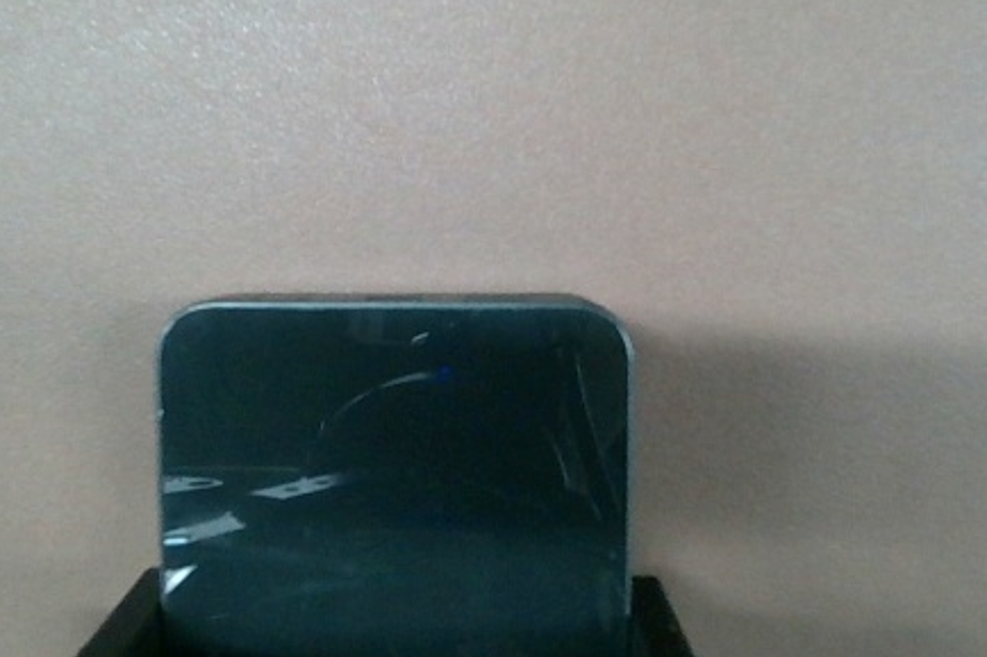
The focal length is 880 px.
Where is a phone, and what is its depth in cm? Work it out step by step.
Location: (394, 476)
Edge pixels: (164, 558), (626, 558)
Size in the image = 626 - 164 = 462 px
True size ≈ 7.0 cm
Depth = focal length * true size / size in the image = 880 * 7.0 / 462 = 13.3 cm
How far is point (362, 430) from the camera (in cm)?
13.4
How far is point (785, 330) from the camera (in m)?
0.154
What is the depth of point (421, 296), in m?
0.145
